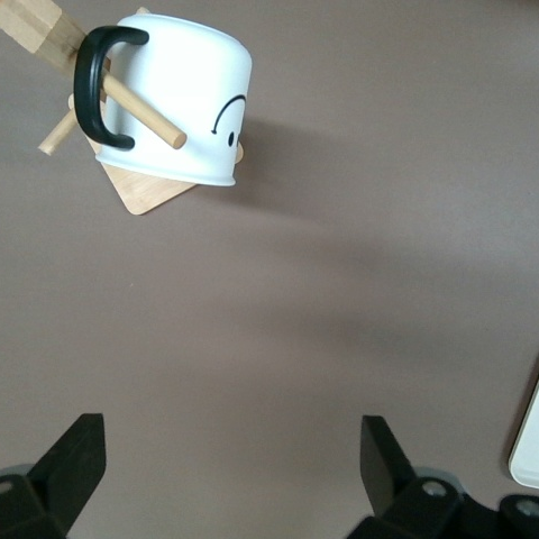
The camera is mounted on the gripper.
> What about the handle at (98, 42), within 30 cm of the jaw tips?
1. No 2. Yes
2. Yes
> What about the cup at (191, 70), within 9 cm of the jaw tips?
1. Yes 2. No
2. No
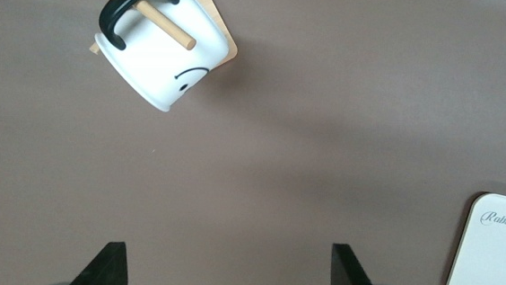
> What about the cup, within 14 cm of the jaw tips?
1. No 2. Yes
1. No
